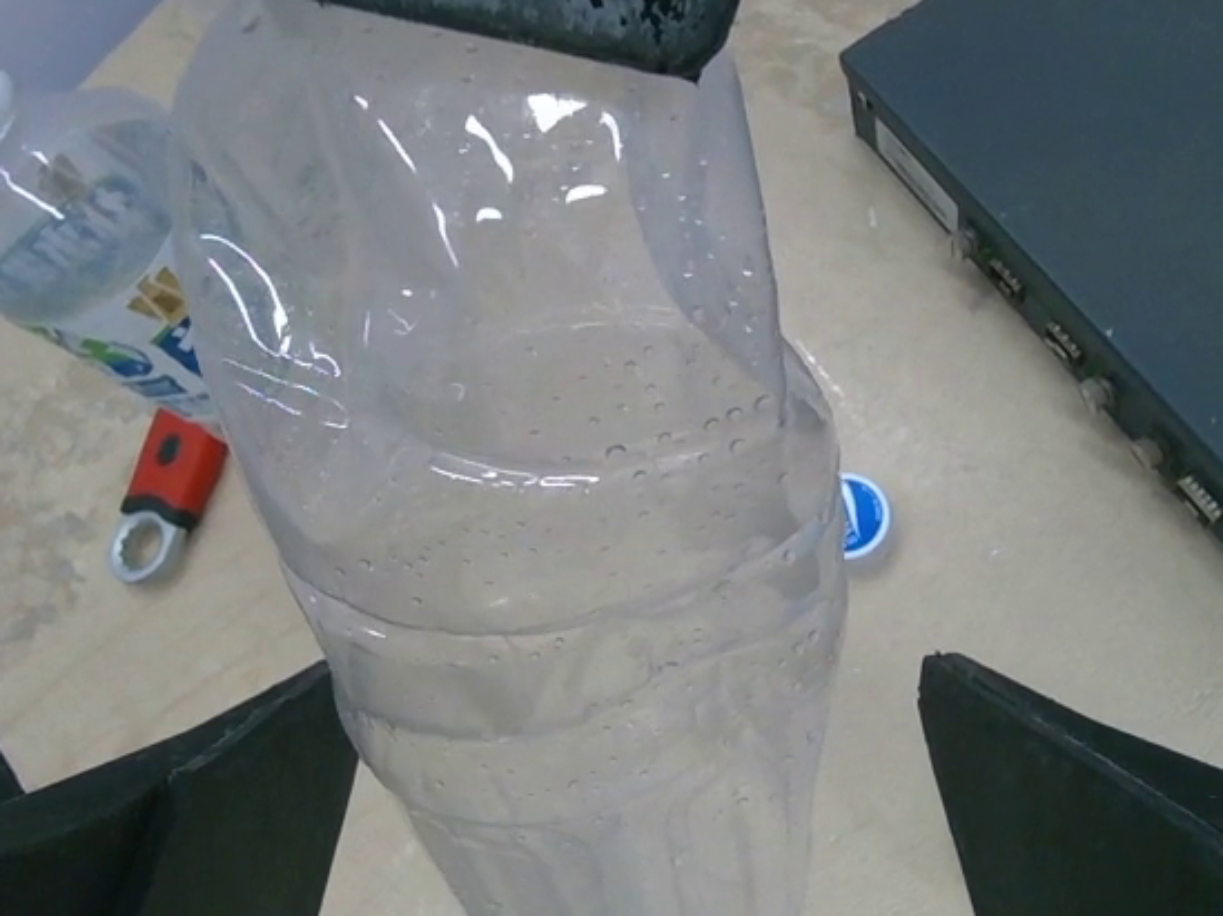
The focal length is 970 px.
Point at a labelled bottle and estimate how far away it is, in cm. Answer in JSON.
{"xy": [47, 159], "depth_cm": 24.3}
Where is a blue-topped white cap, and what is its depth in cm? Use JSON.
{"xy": [867, 504], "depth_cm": 31.0}
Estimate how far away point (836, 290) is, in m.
0.36
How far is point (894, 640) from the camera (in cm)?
30.8
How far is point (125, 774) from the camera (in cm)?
9.3
